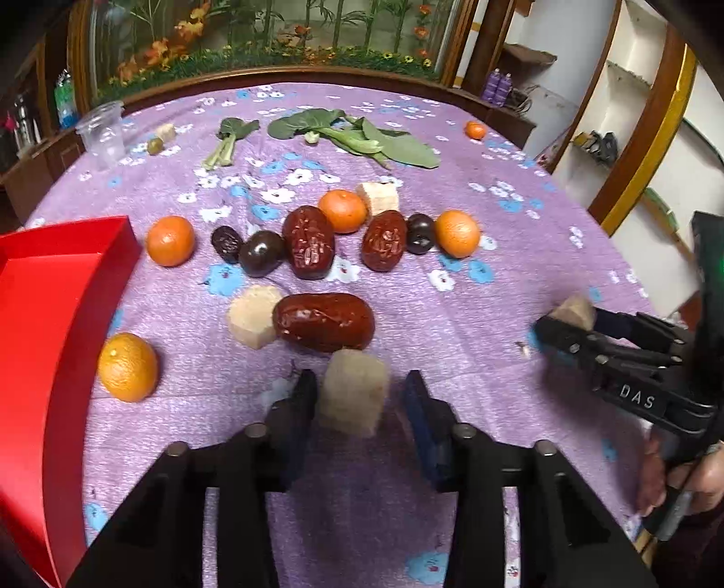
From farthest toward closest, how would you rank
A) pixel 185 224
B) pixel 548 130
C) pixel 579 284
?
pixel 548 130
pixel 579 284
pixel 185 224

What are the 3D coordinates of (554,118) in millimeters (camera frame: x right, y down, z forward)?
(1117, -1076, 1037)

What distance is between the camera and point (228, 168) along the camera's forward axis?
0.224m

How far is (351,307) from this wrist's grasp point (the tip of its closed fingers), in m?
0.035

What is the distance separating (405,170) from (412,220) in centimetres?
13.0

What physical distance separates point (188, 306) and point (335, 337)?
0.304 feet

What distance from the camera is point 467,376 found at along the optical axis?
0.141 m

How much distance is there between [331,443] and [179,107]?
0.598m

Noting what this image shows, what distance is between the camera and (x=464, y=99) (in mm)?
1088

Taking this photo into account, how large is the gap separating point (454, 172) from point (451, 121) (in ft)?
0.950

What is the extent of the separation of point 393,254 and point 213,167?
207mm

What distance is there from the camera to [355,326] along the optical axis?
12.0cm

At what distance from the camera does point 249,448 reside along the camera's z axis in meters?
0.069

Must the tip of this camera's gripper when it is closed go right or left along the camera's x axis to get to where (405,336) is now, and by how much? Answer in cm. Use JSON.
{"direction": "right", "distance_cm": 2.4}

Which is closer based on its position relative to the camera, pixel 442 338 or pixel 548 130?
pixel 442 338

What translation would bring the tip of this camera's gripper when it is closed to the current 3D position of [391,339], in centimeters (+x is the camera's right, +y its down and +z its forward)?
(1.7, -1.6, 1.8)

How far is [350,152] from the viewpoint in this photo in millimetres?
275

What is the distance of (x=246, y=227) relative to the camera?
0.170 m

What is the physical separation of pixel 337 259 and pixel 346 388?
0.302 feet

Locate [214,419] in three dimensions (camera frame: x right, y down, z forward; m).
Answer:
(-0.068, 0.053, 0.108)

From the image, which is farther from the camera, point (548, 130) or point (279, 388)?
point (548, 130)

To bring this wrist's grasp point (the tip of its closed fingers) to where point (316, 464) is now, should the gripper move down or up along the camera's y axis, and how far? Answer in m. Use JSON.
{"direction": "down", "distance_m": 0.034}

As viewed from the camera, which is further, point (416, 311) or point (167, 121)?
point (167, 121)

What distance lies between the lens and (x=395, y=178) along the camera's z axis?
25.6cm

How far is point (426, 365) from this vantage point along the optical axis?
142 millimetres

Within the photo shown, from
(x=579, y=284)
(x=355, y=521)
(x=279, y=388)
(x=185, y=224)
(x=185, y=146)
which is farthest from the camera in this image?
(x=185, y=146)

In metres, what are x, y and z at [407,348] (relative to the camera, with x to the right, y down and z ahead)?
(0.025, 0.023, 0.147)
